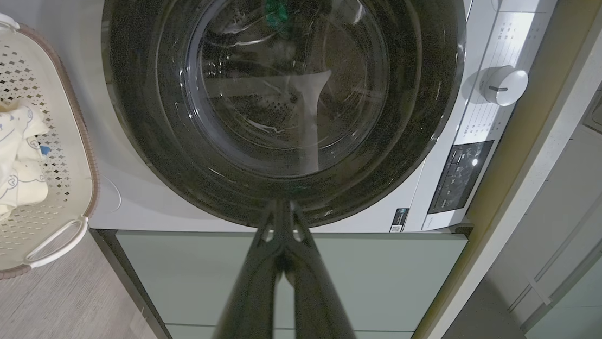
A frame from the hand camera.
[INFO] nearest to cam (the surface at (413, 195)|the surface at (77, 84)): surface at (77, 84)
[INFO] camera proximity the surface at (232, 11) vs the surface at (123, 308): surface at (232, 11)
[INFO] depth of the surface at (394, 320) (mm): 762
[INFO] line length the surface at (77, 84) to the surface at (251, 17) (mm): 289
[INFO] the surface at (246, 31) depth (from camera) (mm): 371
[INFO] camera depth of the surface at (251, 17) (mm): 360
